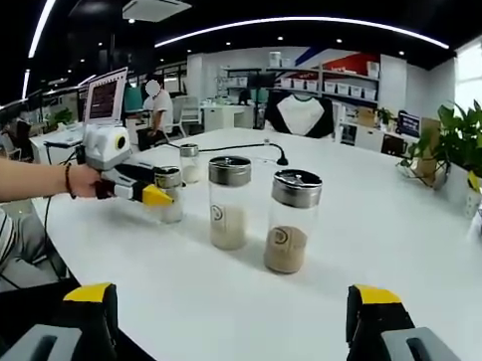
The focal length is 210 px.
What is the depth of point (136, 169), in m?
0.349
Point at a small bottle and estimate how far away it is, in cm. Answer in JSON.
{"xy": [297, 189], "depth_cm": 19.7}
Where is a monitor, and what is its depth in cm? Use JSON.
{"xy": [105, 99], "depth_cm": 73.0}
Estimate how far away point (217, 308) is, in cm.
20.2
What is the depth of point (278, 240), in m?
0.230
